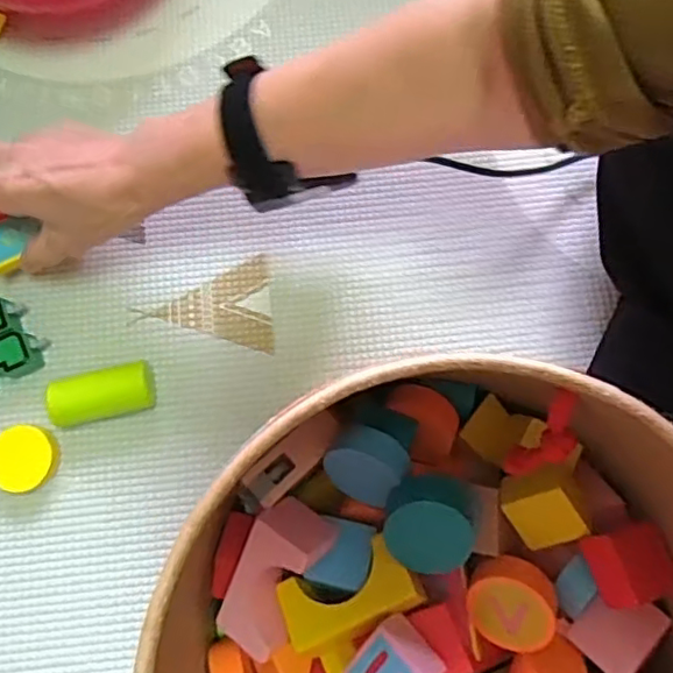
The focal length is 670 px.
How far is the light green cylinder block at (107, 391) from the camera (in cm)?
42.3
